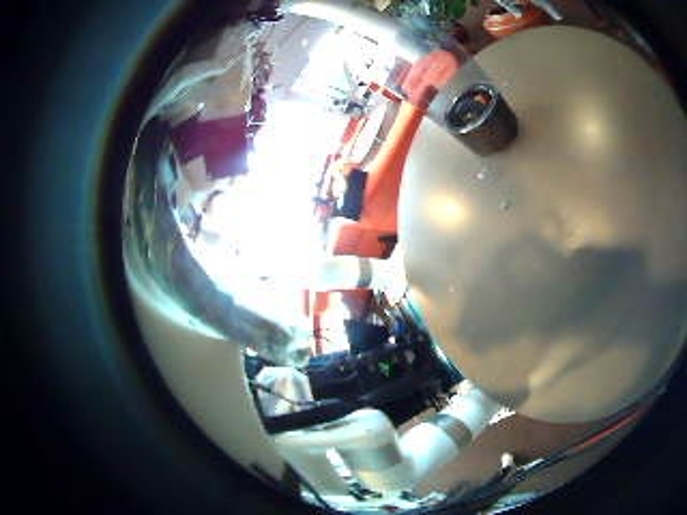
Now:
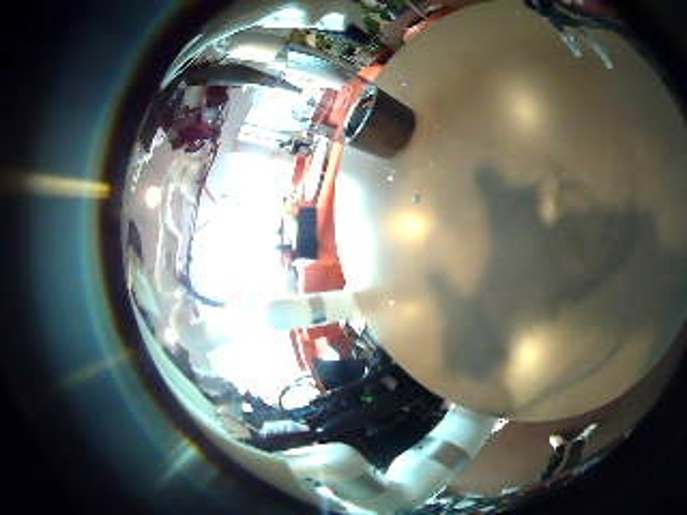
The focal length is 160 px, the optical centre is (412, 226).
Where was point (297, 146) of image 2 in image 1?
[351, 107]
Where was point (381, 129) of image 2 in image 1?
[490, 131]
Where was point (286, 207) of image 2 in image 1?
[338, 165]
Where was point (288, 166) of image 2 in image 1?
[340, 124]
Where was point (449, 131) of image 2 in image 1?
[551, 156]
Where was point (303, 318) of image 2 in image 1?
[350, 280]
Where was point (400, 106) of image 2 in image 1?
[507, 109]
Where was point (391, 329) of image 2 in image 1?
[442, 311]
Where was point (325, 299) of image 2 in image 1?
[373, 267]
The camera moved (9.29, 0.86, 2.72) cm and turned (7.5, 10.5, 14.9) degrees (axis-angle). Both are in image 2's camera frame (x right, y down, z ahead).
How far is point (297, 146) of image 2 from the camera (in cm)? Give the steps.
Same point in image 1: (351, 107)
Lens distortion: too large to triangulate
Depth by eye ≈ 336.0 cm
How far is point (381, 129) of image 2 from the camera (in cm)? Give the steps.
Same point in image 1: (490, 131)
Lens distortion: too large to triangulate
Depth by eye ≈ 23.0 cm
